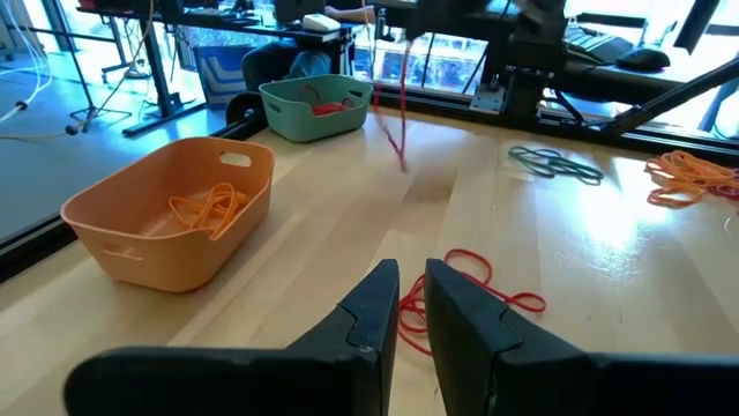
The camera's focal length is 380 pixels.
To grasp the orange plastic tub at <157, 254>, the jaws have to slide left.
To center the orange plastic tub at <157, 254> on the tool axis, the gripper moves 14.8 centimeters left and 5.2 centimeters down.
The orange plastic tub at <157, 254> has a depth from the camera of 23.8 centimeters.
